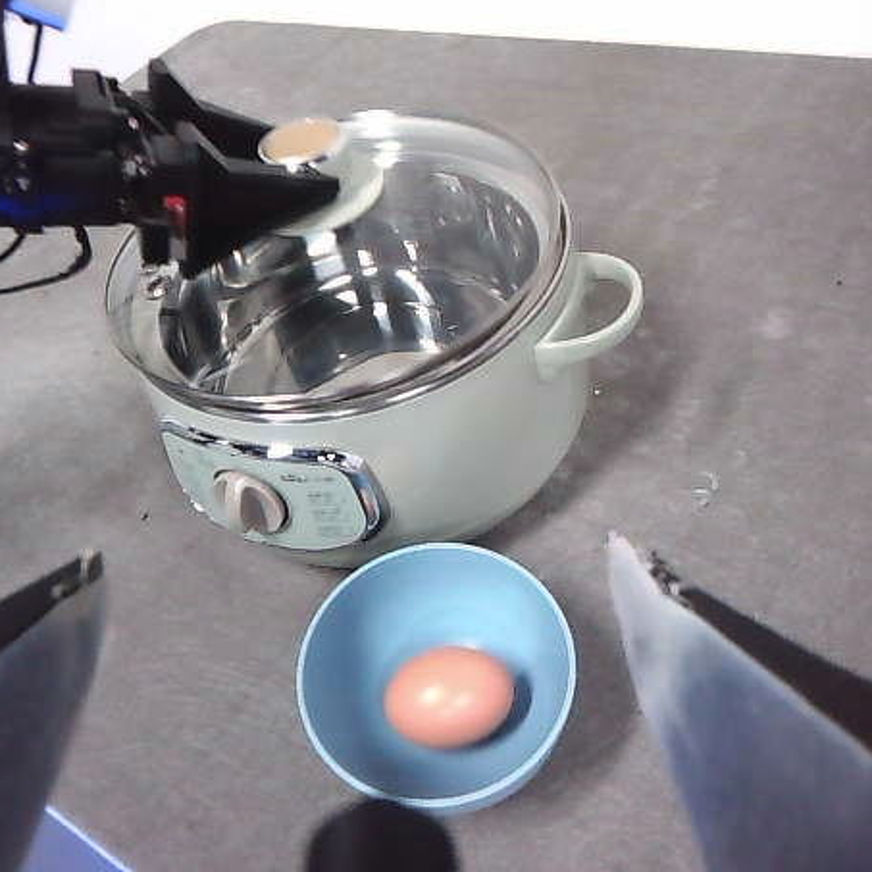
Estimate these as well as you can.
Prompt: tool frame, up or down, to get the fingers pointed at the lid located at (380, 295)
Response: down

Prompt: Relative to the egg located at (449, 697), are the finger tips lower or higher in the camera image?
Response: higher

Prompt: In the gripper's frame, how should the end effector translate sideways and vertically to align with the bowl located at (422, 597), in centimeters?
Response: 2.7 centimeters right, 16.6 centimeters down

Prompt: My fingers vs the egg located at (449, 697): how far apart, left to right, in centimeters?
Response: 3.6 centimeters right

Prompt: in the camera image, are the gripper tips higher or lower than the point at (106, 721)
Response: higher

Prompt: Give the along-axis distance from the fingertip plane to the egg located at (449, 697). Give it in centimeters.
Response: 19.2 centimeters

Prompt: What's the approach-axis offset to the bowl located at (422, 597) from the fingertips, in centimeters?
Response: 24.3 centimeters

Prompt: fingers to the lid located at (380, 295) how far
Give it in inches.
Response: 16.2 inches

